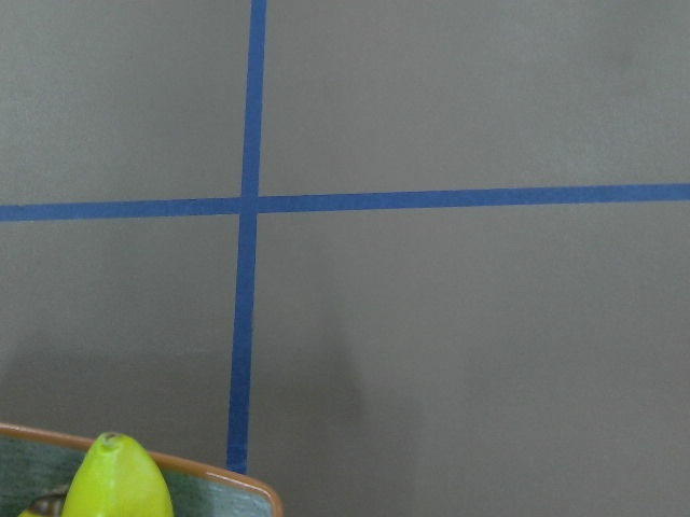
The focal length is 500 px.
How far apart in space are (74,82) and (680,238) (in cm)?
36.7

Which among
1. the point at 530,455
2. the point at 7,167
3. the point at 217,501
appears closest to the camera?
the point at 217,501

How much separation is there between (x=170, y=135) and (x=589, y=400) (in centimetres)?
27.2

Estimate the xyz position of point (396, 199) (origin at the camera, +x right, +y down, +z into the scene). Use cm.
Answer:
(2.9, -3.4, 28.1)

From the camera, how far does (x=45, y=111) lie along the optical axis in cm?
30.9

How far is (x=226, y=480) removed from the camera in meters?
0.18

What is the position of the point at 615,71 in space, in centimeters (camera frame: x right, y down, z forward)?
(16.1, -11.3, 29.8)

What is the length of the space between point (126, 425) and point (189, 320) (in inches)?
2.37

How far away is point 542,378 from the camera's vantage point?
0.822 ft

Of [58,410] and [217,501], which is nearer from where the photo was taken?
[217,501]

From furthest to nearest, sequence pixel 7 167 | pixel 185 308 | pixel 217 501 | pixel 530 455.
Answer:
pixel 7 167
pixel 185 308
pixel 530 455
pixel 217 501

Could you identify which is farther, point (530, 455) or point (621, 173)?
point (621, 173)

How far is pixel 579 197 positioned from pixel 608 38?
110 mm

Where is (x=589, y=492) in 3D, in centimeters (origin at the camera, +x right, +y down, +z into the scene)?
(11.5, 10.9, 23.5)

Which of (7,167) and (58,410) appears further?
(7,167)

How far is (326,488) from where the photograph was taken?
0.789 ft

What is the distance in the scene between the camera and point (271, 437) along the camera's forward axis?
0.815 ft

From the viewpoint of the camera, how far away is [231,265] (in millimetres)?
275

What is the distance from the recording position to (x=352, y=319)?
0.26 m

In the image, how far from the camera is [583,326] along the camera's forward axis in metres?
0.26

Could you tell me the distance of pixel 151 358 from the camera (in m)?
0.26

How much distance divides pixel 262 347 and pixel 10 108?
0.22 metres

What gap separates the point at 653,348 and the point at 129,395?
0.879 ft
